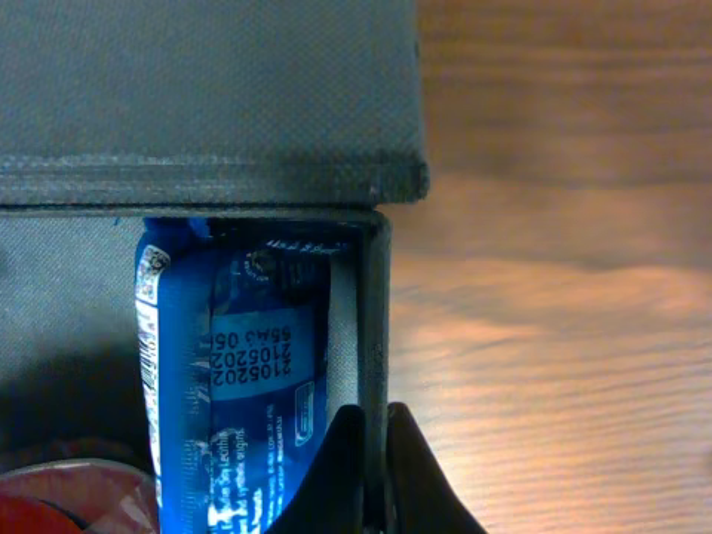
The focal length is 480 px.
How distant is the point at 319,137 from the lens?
0.062 meters

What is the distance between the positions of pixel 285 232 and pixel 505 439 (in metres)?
0.109

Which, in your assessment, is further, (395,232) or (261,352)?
(395,232)

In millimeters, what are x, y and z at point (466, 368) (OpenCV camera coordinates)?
(36, 33, 156)

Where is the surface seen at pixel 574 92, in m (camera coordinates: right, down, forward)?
(0.069, -0.055, 0.148)

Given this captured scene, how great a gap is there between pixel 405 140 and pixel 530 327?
0.112 m

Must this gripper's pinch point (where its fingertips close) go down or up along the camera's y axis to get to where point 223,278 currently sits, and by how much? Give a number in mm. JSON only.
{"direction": "up", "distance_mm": 32}

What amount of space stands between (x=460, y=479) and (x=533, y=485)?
2.6 cm

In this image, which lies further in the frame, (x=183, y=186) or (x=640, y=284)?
(x=640, y=284)

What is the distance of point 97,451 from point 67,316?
0.135 feet

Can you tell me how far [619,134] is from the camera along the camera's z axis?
15.1 centimetres

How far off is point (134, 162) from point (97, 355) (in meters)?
0.100

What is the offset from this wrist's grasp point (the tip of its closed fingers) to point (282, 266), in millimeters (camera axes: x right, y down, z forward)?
(-17, -35, 3)

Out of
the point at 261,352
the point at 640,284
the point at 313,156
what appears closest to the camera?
the point at 313,156

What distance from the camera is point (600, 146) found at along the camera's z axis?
15.1cm

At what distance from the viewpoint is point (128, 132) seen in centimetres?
6.3

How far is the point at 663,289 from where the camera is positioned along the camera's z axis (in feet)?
0.517

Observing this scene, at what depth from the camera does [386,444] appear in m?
0.079

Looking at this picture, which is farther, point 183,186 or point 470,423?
point 470,423

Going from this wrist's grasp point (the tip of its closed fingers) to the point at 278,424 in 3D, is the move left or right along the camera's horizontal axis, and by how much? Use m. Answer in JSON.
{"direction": "left", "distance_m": 0.018}

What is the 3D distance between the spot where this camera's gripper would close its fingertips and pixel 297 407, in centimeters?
1.7

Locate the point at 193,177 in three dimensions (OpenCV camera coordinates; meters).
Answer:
(-0.021, -0.011, 0.062)

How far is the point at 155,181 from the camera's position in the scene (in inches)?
2.45

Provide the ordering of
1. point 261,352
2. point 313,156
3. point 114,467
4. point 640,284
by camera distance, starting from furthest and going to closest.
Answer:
point 640,284, point 114,467, point 261,352, point 313,156

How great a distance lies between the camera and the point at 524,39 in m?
0.145

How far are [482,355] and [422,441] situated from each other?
3.28 inches

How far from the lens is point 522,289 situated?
154mm
